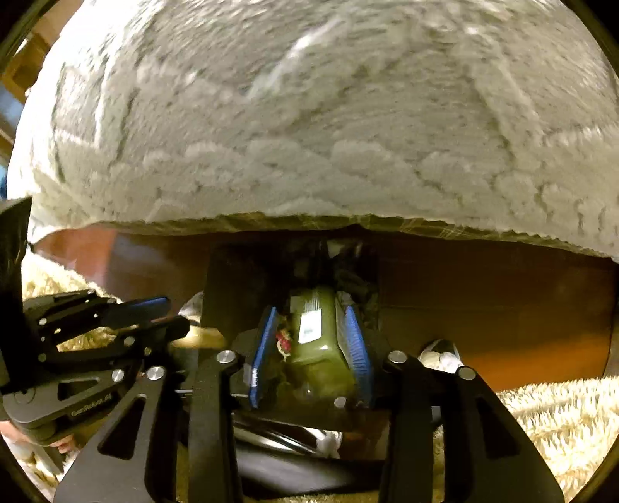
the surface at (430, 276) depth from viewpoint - 40.0 centimeters
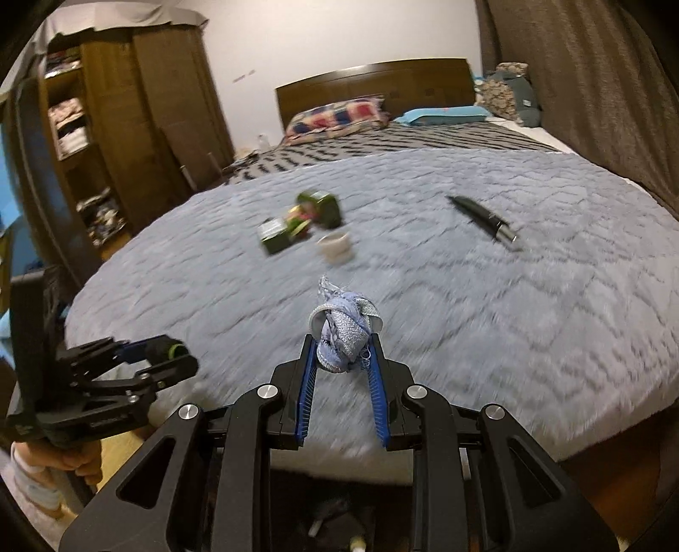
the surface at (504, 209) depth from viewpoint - 29.9 centimeters
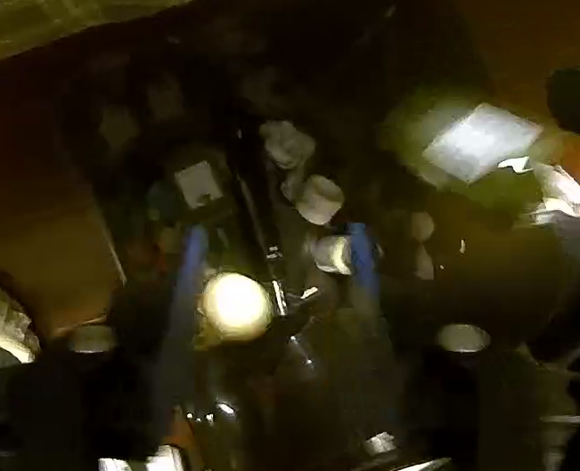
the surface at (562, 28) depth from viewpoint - 51.0 centimeters
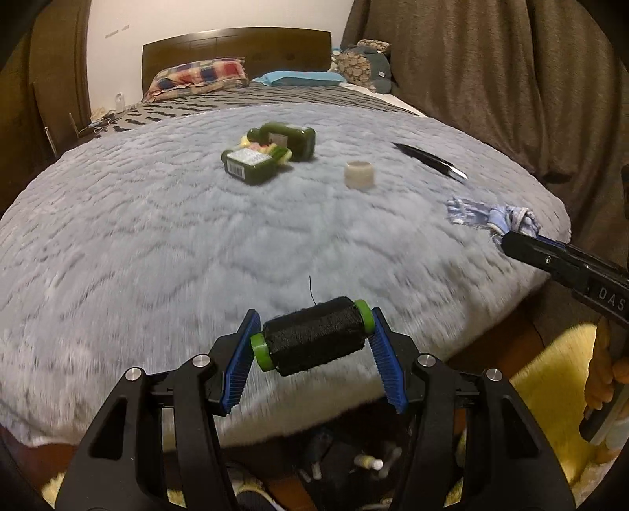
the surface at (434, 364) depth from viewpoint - 7.1 centimeters
